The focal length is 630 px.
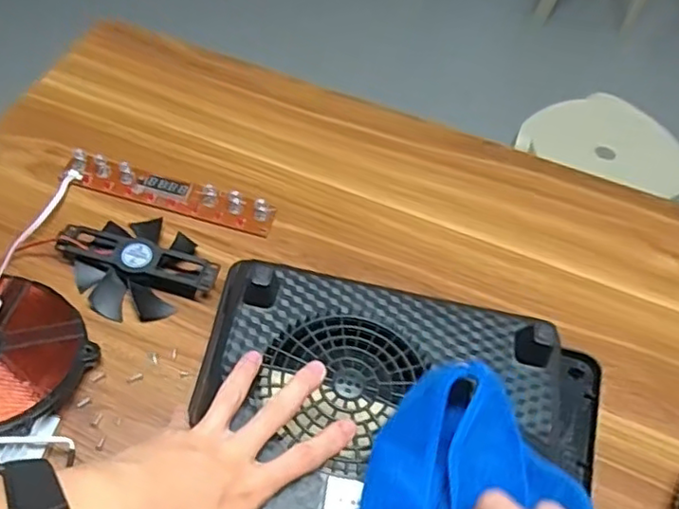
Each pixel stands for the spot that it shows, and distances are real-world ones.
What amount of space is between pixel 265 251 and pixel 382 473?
0.823 ft

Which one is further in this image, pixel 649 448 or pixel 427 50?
pixel 427 50

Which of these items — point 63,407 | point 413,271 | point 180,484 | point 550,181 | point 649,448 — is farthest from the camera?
point 550,181

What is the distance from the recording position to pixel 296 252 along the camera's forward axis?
56.9 cm

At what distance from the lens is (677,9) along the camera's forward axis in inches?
99.74

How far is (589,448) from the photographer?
481 mm

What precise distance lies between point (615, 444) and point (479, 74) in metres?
2.259

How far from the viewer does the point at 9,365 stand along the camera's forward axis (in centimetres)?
42.9

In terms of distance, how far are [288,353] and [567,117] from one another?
3.037ft

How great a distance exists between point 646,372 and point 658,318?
0.061 m

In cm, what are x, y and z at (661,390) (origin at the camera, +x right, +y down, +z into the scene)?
(25.0, 11.2, 53.6)

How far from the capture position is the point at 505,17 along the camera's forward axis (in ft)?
8.273

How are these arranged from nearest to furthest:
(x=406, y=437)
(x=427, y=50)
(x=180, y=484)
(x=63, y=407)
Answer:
1. (x=180, y=484)
2. (x=406, y=437)
3. (x=63, y=407)
4. (x=427, y=50)

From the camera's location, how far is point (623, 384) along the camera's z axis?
0.529 meters

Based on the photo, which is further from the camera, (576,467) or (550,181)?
(550,181)

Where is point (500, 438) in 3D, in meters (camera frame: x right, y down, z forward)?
(0.093, 0.111, 0.380)

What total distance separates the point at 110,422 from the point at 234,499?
0.152 m

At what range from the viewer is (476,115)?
2.626 meters

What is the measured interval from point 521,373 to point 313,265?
0.191m

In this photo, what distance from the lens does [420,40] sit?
2.560 m

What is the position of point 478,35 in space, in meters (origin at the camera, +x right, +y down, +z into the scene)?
(0.476, -0.774, 2.556)

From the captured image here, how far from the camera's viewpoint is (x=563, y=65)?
2.561 meters

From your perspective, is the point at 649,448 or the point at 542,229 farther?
the point at 542,229
